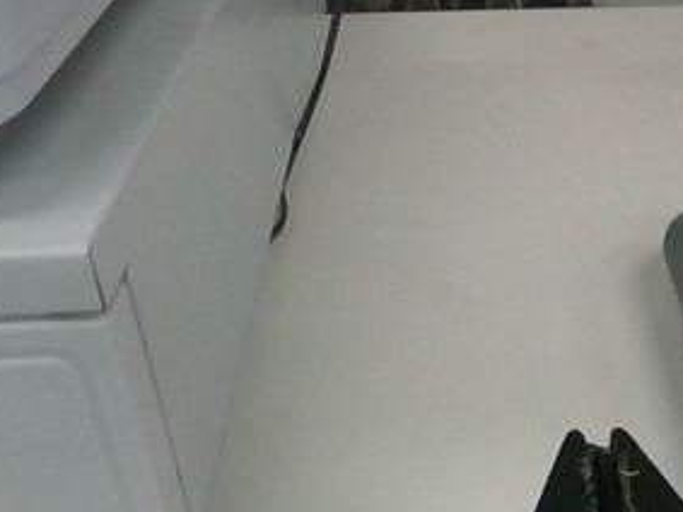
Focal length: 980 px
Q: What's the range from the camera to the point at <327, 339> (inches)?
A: About 13.7 inches.
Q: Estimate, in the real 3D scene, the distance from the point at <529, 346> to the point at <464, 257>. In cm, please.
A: About 6.2 centimetres apart.
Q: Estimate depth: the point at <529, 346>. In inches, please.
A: Looks like 13.1 inches.
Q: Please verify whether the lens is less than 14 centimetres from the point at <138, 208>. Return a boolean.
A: false
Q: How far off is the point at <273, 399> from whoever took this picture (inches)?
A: About 12.8 inches.
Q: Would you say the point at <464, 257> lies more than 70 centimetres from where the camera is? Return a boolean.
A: false
